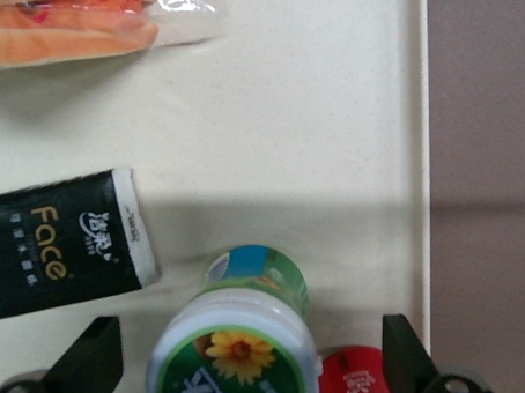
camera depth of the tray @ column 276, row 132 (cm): 21
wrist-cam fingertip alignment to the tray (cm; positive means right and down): 1, -6
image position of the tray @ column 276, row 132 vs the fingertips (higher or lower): higher
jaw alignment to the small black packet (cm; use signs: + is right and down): -8, -2
